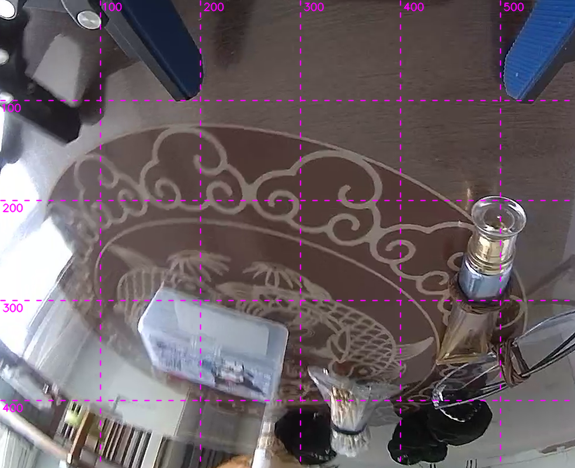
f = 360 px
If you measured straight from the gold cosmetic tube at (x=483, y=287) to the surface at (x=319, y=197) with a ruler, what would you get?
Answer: 0.080 m.
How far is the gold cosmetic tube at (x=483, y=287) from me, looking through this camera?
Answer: 0.136 m.
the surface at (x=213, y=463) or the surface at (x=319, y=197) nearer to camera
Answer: The surface at (x=319, y=197).
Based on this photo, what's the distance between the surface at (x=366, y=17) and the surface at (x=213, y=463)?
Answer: 2.724 m.
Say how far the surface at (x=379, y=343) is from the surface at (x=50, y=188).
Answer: 0.229 m.
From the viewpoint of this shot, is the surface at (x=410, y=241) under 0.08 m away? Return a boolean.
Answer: False
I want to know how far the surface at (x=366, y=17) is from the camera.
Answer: 0.099 m.
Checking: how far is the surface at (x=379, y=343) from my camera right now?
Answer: 0.215 m.
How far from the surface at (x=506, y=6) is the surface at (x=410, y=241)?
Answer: 0.107 m.
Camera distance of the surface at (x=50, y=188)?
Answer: 0.192 m.
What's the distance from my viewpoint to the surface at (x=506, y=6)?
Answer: 0.083 m.
